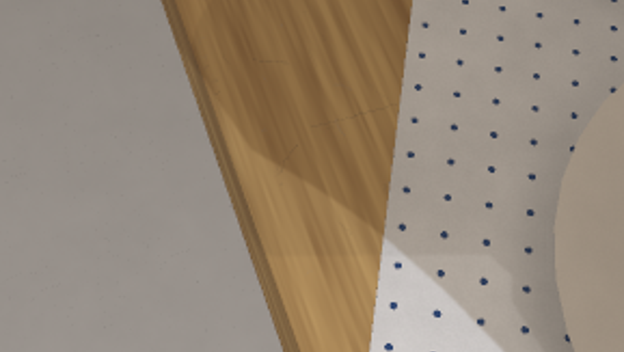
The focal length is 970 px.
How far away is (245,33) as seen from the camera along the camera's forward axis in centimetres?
34.6

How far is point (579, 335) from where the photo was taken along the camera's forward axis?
0.950 ft

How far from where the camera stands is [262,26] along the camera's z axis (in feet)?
1.14

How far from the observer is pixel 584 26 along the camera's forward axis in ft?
1.19

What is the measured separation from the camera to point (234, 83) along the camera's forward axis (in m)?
0.34

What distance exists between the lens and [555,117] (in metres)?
0.34
